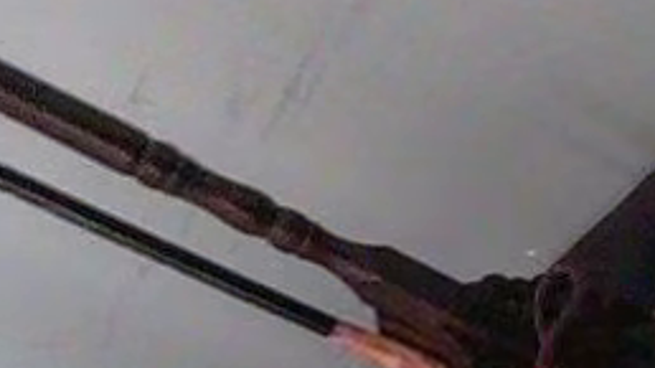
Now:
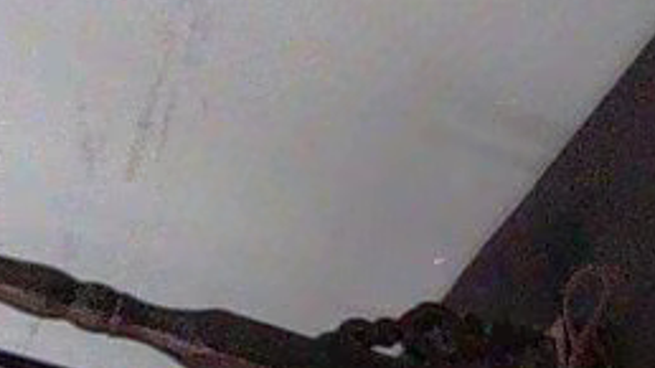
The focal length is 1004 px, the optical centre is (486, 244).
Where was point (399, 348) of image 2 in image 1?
[531, 306]
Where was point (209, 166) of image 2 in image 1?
[340, 137]
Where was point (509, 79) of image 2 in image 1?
[627, 87]
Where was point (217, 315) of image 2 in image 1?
[386, 252]
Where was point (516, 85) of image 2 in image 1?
[634, 93]
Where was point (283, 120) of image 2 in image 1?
[415, 102]
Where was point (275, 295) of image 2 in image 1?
hidden
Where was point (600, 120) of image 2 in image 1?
out of view
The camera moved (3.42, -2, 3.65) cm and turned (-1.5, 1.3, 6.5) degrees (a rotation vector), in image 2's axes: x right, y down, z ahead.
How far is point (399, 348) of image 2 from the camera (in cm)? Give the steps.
In image 1: (531, 306)
Lens distortion: small
Corrected for the turn = (531, 306) rotated by (1.5, -1.3, -6.5) degrees = (513, 275)
Disparity in x = 513 - 399 = 114 px
Pixels from centre = 513 - 486 = 27 px
Depth = (focal length * move right - pixels from centre * move ahead) / disparity = (1004 * 3.42 - 27 * 3.65) / 114 = (3433.68 - 98.55) / 114 = 3335.13 / 114 = 29.3 cm
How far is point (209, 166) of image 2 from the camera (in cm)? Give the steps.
In image 1: (340, 137)
Lens distortion: small
Corrected for the turn = (340, 137) rotated by (1.5, -1.3, -6.5) degrees = (303, 129)
Disparity in x = 303 - 209 = 94 px
Pixels from centre = 303 - 486 = -183 px
Depth = (focal length * move right - pixels from centre * move ahead) / disparity = (1004 * 3.42 - (-183) * 3.65) / 94 = (3433.68 - (-667.95)) / 94 = 4101.63 / 94 = 43.6 cm
